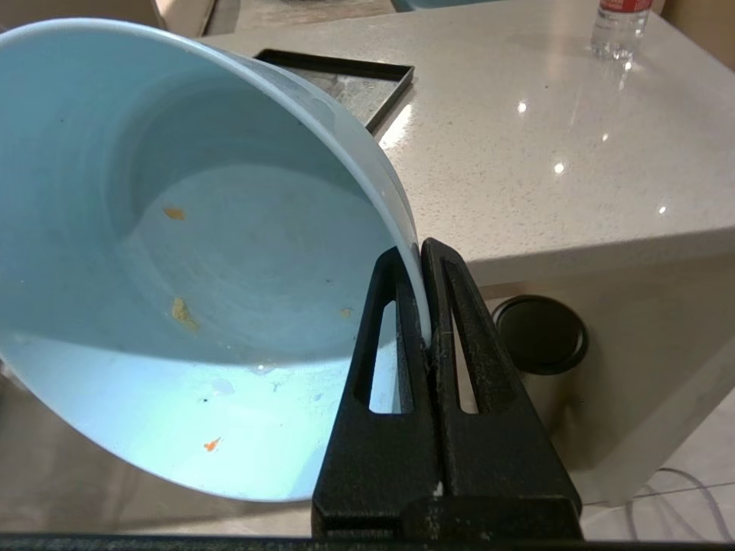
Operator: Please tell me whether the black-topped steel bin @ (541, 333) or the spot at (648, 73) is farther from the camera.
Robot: the black-topped steel bin @ (541, 333)
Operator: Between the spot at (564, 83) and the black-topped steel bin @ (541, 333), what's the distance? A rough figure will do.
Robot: 54 cm
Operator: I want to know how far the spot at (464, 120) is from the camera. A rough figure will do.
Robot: 60 cm
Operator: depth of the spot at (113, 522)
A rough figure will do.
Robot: 113 cm
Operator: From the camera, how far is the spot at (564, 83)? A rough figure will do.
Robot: 65 cm
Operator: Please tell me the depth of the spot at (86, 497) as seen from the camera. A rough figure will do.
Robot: 118 cm
